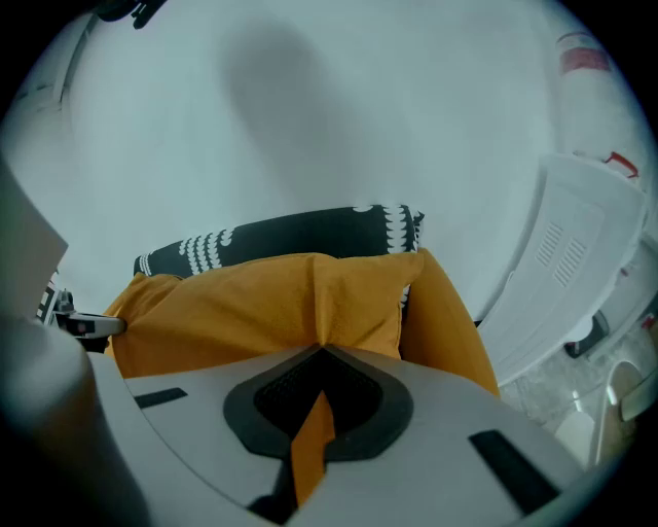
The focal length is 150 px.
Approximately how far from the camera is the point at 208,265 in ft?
1.422

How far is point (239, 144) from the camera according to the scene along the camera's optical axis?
0.922 feet

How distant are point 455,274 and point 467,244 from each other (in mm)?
102

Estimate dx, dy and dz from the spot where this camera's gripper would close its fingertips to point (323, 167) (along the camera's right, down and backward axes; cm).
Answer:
(-0.6, -27.1, -19.7)

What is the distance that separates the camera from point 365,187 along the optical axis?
1.037ft

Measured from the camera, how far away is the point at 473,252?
34.6cm

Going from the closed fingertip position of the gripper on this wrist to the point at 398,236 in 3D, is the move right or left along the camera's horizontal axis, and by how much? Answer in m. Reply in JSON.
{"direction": "right", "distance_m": 0.151}

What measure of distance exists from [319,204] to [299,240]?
0.098m

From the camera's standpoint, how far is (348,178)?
310 mm

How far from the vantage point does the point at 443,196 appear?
29.0cm

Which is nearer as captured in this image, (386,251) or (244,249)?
(386,251)

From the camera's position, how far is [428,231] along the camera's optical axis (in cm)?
34.4

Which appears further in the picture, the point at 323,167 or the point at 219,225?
the point at 219,225

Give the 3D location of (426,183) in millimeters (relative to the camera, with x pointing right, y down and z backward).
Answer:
(215, -185, -285)

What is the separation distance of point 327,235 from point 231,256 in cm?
28.7

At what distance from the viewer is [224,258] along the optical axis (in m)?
0.408

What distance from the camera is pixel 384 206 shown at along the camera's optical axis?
1.016 ft

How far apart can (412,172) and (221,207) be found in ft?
1.675

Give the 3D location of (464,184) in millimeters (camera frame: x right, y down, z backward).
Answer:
(310, -190, -263)

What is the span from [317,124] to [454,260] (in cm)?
48.9

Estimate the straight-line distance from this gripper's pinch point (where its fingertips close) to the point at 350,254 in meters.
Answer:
0.240

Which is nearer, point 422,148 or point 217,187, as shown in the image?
point 422,148

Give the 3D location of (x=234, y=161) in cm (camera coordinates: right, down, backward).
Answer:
(-23.5, -26.5, -30.6)

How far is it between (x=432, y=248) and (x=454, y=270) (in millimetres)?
118
